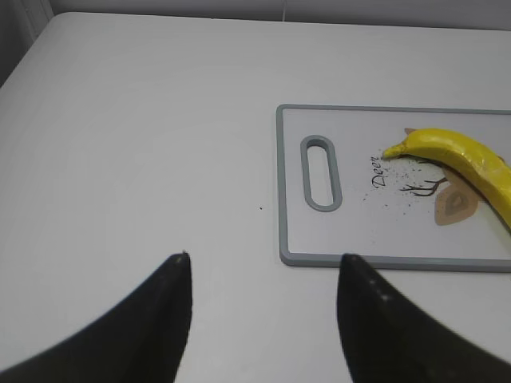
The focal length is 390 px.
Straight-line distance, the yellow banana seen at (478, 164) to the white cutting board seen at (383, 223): 0.121m.
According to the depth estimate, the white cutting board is 0.400m from the camera.
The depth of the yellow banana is 0.416m.
